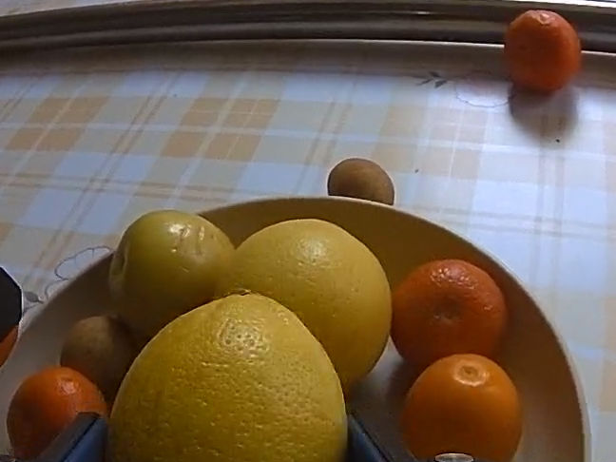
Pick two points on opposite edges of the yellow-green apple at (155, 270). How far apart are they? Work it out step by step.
True size ≈ 4.4 cm
Edge pixels: (112, 298), (220, 230)
Apparent size = √((220 - 112)² + (298 - 230)²) = 128 px
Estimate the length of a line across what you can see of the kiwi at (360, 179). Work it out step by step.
True size ≈ 2.6 cm
Edge pixels: (328, 174), (393, 184)
Apparent size = √((393 - 328)² + (184 - 174)²) = 66 px
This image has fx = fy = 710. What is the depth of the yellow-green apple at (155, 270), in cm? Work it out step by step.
Depth = focal length × true size / apparent size = 710 × 4.4 / 128 = 24.4 cm
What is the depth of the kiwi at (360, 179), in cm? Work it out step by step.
Depth = focal length × true size / apparent size = 710 × 2.6 / 66 = 28.0 cm
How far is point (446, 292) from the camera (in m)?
0.211
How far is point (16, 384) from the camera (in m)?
0.247
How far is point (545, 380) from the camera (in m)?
0.197
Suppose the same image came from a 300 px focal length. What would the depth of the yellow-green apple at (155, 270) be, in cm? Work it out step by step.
Depth = focal length × true size / apparent size = 300 × 4.4 / 128 = 10.3 cm
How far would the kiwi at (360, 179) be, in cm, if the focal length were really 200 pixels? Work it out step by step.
Depth = focal length × true size / apparent size = 200 × 2.6 / 66 = 7.9 cm
